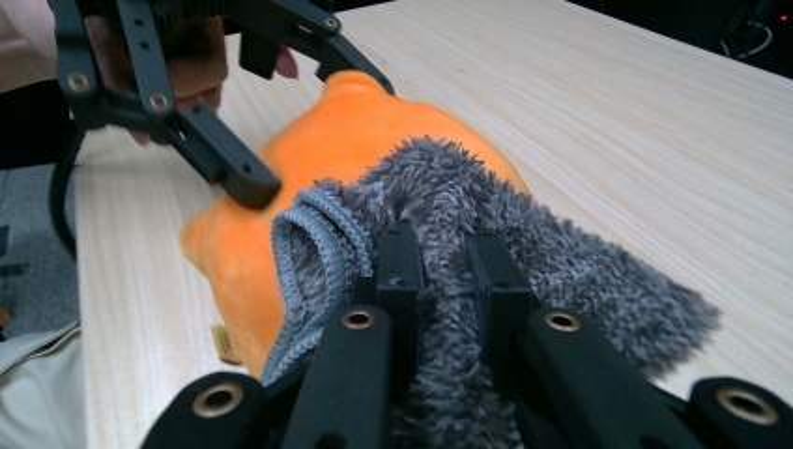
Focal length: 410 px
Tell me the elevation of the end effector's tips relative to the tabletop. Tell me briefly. The tips are 3.8in up.
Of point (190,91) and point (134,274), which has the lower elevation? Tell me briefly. Point (134,274) is lower.
